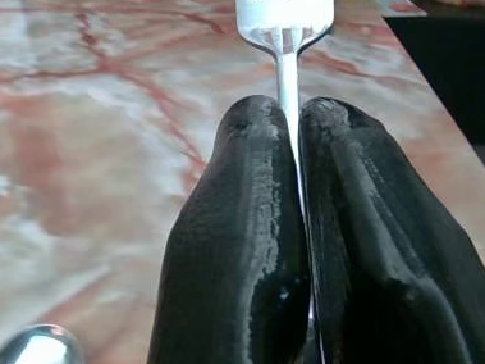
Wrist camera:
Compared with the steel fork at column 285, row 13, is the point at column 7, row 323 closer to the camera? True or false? false
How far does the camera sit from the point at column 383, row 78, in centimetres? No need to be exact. about 47 centimetres
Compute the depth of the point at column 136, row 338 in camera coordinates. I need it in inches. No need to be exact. about 9 inches
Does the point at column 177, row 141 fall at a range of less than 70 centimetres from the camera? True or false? true
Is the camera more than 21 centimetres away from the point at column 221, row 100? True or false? true
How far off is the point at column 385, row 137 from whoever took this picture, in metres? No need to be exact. about 0.08 metres
